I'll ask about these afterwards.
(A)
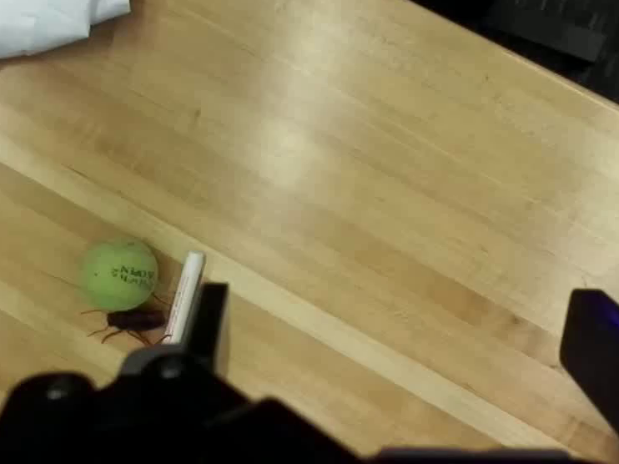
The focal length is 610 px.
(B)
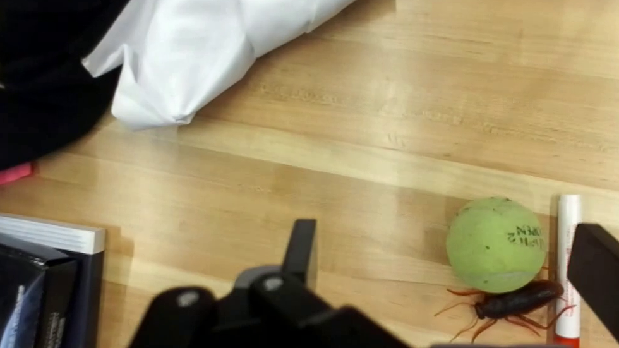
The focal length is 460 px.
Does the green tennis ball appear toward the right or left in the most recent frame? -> right
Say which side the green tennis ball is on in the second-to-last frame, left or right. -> left
